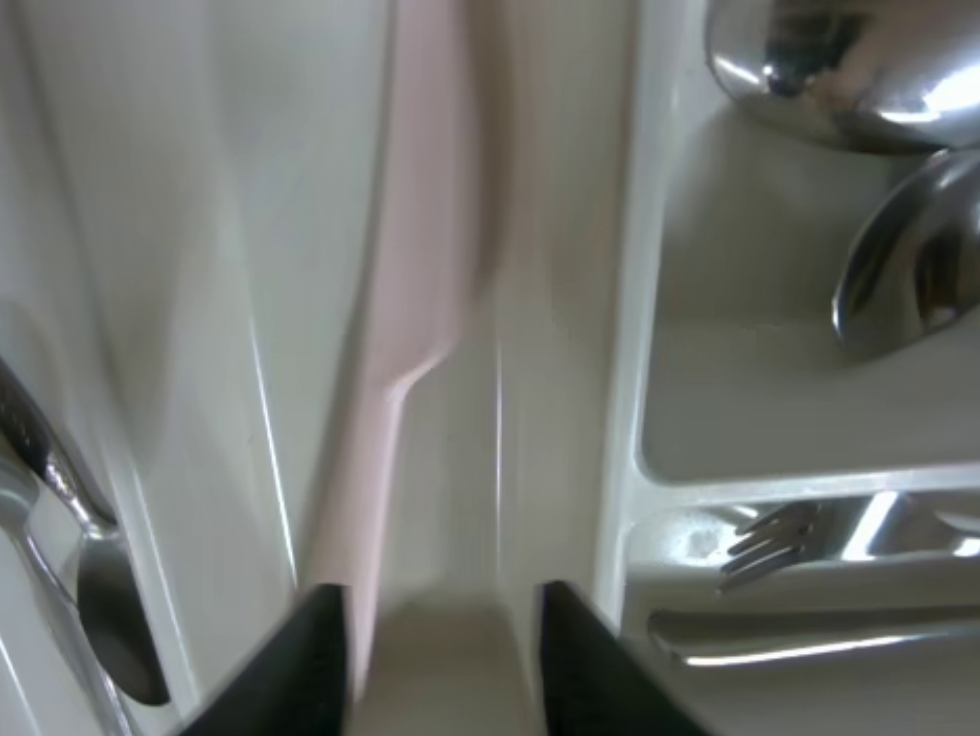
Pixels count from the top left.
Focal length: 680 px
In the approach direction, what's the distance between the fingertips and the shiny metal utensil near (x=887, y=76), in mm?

About 75 mm.

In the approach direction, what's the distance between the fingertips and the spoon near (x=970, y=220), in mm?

About 72 mm.

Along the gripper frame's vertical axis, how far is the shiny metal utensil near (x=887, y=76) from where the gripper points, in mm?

Shift 67 mm up.

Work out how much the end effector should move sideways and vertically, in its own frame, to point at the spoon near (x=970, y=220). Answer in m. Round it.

Move 0.11 m to the right and 0.04 m up.

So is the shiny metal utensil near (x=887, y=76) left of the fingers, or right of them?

Right!

